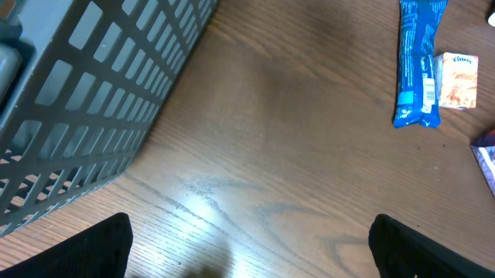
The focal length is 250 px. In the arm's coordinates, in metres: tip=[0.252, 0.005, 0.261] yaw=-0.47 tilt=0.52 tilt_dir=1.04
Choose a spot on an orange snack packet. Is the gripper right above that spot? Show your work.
Orange snack packet: at (456, 69)
Spot straight below the gripper: (241, 174)
Error right in the picture ≈ 0.301 m
Error up in the picture ≈ 0.151 m
Picture right, in the arm's axes = (cos(yaw), sin(yaw)) = (cos(-0.47), sin(-0.47)) = (0.892, -0.453)
Picture up, in the arm's axes = (-sin(yaw), cos(yaw)) = (0.453, 0.892)
Move = error right × picture right + error up × picture up = 0.301 × (0.892, -0.453) + 0.151 × (0.453, 0.892) = (0.337, -0.002) m
New position = tip + move = (0.252, 0.005) + (0.337, -0.002) = (0.589, 0.003) m
Distance to move = √(0.337² + (-0.002)²) = 0.337 m
Lined up (within 0.02 m)? 0.337 ≥ 0.02, so no
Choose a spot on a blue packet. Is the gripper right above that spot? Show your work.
Blue packet: at (421, 11)
Spot straight below the gripper: (241, 174)
Error right in the picture ≈ 0.256 m
Error up in the picture ≈ 0.236 m
Picture right, in the arm's axes = (cos(yaw), sin(yaw)) = (cos(-0.47), sin(-0.47)) = (0.892, -0.453)
Picture up, in the arm's axes = (-sin(yaw), cos(yaw)) = (0.453, 0.892)
Move = error right × picture right + error up × picture up = 0.256 × (0.892, -0.453) + 0.236 × (0.453, 0.892) = (0.335, 0.095) m
New position = tip + move = (0.252, 0.005) + (0.335, 0.095) = (0.587, 0.100) m
Distance to move = √(0.335² + 0.095²) = 0.348 m
Lined up (within 0.02 m)? 0.348 ≥ 0.02, so no
